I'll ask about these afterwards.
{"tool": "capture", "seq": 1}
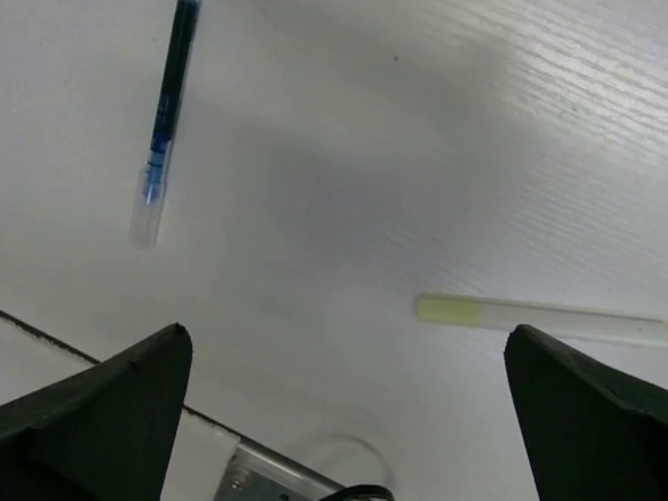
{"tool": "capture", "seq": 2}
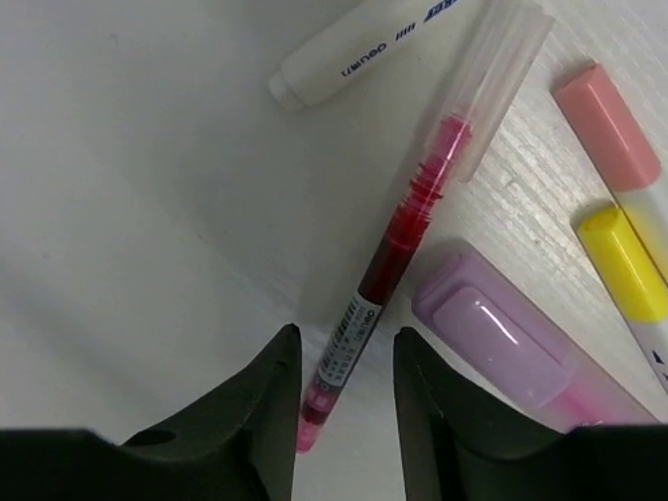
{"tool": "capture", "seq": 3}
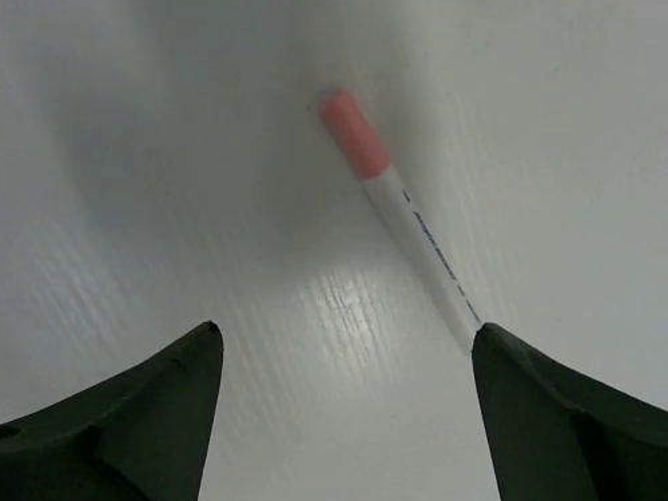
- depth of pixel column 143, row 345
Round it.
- Its depth is about 21 cm.
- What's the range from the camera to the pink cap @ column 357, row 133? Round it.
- It's roughly 19 cm from the lens.
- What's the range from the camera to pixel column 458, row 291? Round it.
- Around 22 cm.
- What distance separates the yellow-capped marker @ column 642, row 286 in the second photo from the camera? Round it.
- Somewhere near 13 cm.
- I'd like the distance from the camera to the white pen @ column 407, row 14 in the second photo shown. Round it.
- I'd say 13 cm.
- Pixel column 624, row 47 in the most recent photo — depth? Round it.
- 20 cm from the camera.
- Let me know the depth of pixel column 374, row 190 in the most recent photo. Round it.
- Looks like 20 cm.
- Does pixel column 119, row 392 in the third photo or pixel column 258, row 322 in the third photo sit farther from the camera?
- Pixel column 258, row 322 in the third photo.
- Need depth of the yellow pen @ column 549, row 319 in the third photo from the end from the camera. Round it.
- The yellow pen @ column 549, row 319 in the third photo from the end sits about 25 cm away.
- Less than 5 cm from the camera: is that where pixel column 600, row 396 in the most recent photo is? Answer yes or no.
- no
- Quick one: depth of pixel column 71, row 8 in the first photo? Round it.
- Approximately 26 cm.
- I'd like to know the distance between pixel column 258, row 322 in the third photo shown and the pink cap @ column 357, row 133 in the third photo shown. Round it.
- Approximately 8 cm.
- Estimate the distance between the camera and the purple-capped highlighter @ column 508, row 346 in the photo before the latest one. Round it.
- Depth: 14 cm.
